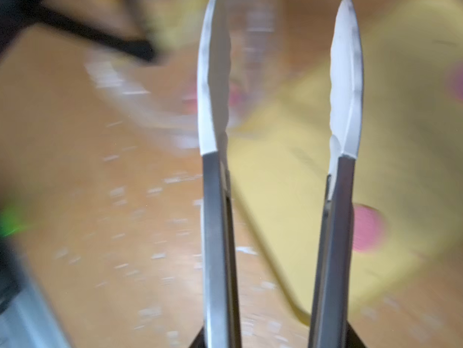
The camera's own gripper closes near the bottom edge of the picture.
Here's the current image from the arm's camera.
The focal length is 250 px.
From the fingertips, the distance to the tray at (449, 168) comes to twenty-three centimetres.
